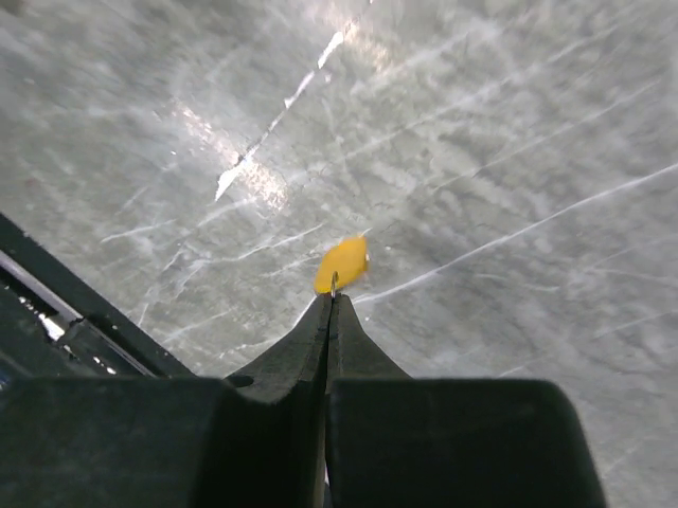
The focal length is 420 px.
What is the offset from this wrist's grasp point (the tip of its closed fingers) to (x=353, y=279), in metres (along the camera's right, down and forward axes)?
(0.009, -0.003, 0.088)

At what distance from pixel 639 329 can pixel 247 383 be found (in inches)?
9.44

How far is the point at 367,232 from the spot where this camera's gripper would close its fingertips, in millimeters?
91

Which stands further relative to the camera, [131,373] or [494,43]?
[131,373]

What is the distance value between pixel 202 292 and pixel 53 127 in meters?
0.129

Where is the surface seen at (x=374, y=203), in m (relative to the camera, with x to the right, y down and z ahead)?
(0.015, -0.026, 0.229)

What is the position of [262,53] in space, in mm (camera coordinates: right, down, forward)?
(-44, -104, 217)

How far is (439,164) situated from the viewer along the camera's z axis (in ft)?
0.723

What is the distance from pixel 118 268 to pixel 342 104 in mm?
170

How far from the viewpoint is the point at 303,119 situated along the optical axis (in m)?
0.223

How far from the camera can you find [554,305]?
0.231 m

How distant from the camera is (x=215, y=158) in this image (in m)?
0.234

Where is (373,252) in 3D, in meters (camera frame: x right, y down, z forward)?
(0.015, 0.000, 0.236)

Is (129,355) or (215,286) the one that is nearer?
(215,286)

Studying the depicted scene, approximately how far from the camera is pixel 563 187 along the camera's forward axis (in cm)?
21.6

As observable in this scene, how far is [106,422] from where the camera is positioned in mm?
32

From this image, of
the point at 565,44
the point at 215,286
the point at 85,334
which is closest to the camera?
the point at 565,44

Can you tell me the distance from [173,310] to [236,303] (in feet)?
0.140

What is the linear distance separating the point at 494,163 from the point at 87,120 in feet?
0.751

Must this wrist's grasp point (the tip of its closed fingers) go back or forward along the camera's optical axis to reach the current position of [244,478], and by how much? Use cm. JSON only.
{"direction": "back", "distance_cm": 10.8}

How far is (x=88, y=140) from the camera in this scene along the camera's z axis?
0.240 m

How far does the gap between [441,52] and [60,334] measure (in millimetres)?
291

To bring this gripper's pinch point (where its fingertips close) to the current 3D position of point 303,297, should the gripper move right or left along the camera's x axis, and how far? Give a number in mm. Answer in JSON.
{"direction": "left", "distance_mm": 20}

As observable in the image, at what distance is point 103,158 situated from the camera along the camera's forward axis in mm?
242

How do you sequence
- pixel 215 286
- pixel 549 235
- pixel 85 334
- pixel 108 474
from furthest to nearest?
pixel 85 334, pixel 215 286, pixel 549 235, pixel 108 474

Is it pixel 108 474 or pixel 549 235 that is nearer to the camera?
pixel 108 474

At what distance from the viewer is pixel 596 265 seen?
8.79 inches
